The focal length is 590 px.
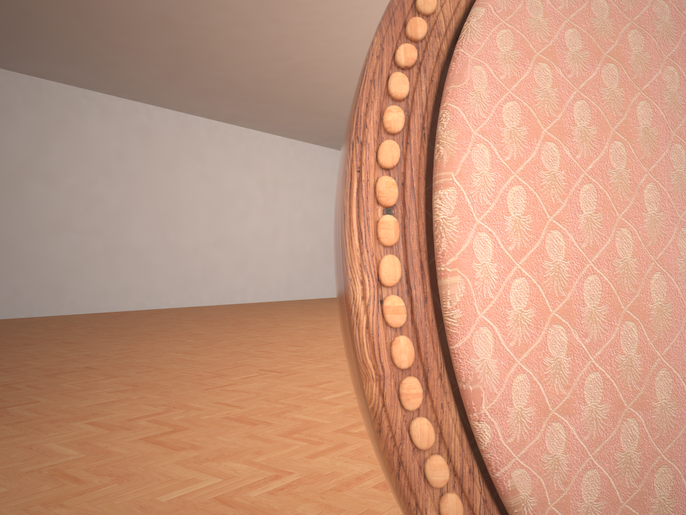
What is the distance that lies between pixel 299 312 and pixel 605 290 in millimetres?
10146

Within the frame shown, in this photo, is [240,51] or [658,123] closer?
[658,123]

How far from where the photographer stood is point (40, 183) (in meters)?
9.97

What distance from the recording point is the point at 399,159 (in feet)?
0.71

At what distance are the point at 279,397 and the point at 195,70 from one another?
25.2ft

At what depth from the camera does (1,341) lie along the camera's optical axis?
20.8 feet

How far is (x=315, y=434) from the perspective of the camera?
8.66 feet

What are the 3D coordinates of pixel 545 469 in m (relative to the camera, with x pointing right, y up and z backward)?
(0.07, -0.07, -0.20)

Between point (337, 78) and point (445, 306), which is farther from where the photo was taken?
point (337, 78)

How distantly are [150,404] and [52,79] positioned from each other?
8731mm

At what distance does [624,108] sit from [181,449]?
247 cm

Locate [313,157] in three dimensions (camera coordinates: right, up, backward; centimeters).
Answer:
(-77, 276, -1538)

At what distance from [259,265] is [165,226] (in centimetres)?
267

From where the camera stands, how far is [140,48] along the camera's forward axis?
8.71 m

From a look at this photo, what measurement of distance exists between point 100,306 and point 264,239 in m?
4.32

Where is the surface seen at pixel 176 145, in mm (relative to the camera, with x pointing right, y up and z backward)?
(-3391, 2419, -12100)

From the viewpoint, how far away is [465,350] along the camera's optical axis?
0.67 ft

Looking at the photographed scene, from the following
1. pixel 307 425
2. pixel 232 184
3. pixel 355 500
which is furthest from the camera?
pixel 232 184

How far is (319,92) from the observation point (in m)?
10.9

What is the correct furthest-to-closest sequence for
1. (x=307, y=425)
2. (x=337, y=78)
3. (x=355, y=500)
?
(x=337, y=78)
(x=307, y=425)
(x=355, y=500)

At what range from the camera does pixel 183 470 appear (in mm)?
2174

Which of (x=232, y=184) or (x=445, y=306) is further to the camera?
(x=232, y=184)

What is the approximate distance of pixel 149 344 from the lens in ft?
19.6
